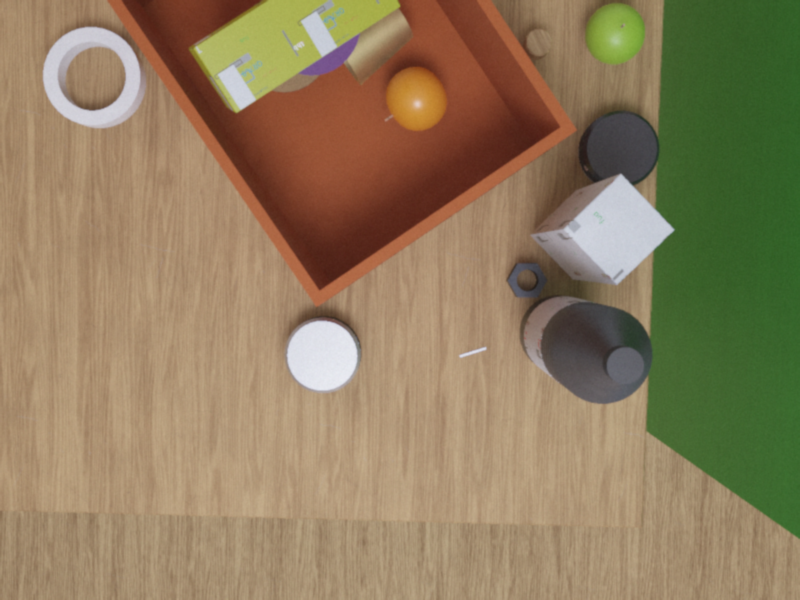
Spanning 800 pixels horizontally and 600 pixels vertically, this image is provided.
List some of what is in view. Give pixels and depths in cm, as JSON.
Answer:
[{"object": "can", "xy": [619, 147], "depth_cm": 99.3}]

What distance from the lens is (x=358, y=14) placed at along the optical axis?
33.30 inches

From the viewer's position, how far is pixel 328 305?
1.036m

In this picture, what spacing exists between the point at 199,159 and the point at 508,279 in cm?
37.6

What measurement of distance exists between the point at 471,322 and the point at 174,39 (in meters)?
0.465

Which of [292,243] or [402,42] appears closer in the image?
[292,243]

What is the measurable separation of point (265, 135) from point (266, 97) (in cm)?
4.3

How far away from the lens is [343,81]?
1.021 m

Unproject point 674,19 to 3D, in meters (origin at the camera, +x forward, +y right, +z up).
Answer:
(1.602, 0.487, 0.498)

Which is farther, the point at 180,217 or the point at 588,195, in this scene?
the point at 180,217

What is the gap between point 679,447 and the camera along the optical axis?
150.9cm

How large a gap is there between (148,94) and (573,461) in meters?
0.643

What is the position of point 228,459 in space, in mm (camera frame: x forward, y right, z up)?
(1044, -198, -185)

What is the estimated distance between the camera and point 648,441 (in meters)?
1.933

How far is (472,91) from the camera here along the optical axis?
1.021 meters

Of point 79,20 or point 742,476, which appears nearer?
point 79,20

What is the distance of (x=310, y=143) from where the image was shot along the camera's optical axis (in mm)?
1024

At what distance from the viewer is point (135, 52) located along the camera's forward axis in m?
1.012
